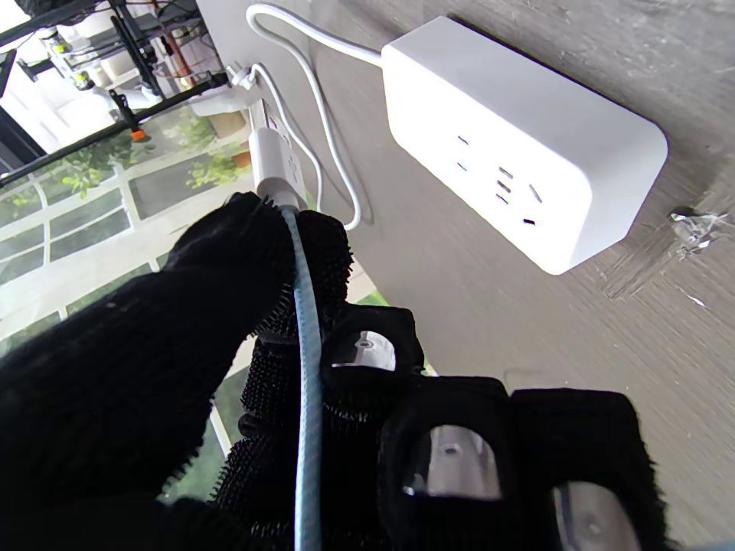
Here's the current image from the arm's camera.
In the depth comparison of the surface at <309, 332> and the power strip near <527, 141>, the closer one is the surface at <309, 332>.
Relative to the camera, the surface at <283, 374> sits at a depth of four inches.
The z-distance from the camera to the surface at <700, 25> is four inches.
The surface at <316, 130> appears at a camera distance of nineteen inches.
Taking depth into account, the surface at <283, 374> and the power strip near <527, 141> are four inches apart.
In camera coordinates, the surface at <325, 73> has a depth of fourteen inches.
